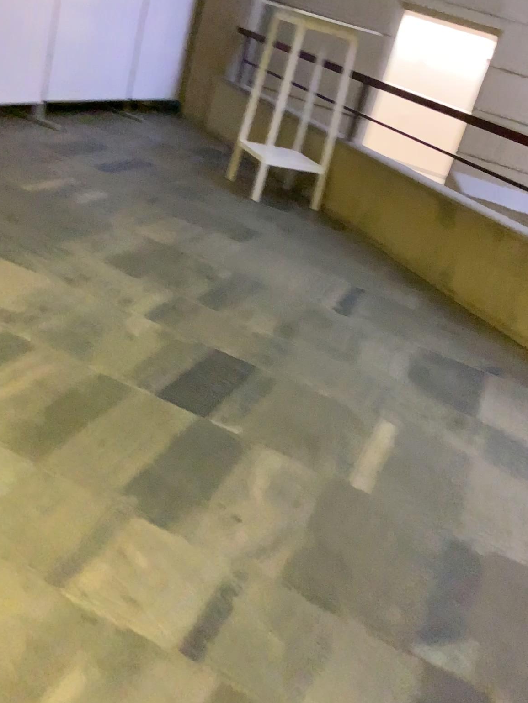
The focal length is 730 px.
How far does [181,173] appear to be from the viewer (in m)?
4.86

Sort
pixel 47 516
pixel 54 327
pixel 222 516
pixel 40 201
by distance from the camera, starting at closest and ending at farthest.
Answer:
pixel 47 516 → pixel 222 516 → pixel 54 327 → pixel 40 201

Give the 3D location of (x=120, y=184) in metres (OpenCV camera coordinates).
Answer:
(-0.85, -0.99, 4.25)

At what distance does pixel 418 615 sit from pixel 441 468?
704mm

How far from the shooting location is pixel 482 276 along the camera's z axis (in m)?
3.78

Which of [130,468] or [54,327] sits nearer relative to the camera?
[130,468]

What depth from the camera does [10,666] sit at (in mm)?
1327

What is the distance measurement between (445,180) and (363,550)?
9.53ft

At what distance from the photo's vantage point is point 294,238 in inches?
165

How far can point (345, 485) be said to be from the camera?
2108 millimetres

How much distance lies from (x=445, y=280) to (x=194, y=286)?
5.17 feet

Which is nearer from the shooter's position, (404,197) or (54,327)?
(54,327)

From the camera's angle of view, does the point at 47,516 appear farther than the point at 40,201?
No

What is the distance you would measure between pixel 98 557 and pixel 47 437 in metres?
0.45

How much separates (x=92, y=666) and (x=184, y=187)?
358 cm

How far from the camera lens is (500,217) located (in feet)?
12.5

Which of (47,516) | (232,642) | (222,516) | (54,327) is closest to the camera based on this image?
(232,642)

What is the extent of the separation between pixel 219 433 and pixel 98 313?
2.57 ft

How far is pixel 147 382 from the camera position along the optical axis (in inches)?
91.2

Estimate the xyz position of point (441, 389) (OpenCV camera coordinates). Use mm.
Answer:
(703, 149, 2873)

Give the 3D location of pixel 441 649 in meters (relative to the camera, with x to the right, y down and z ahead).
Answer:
(0.39, 0.65, 1.62)

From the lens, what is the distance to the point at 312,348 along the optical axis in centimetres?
289

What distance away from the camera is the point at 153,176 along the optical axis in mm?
4583
